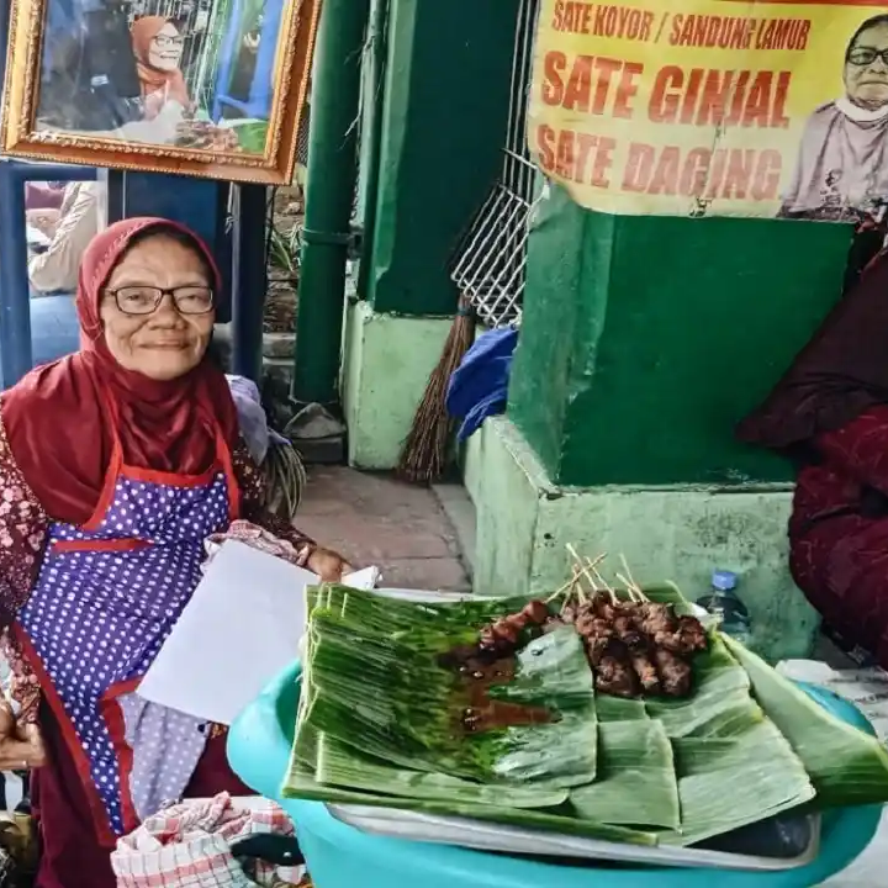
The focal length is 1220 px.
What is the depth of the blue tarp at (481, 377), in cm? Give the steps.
Opposite edges: (486, 332), (466, 440)
Physical size: about 34.9 cm
Size in the image = sqrt((486 - 466)^2 + (440 - 332)^2) = 110 px
Depth = focal length * physical size / size in the image = 1220 * 34.9 / 110 = 387.1 cm
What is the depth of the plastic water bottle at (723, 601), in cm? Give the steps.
Opposite edges: (727, 570), (728, 634)
Physical size: about 14.9 cm
Size in the image = sqrt((728 - 727)^2 + (634 - 570)^2) = 64 px
Depth = focal length * physical size / size in the image = 1220 * 14.9 / 64 = 284.0 cm
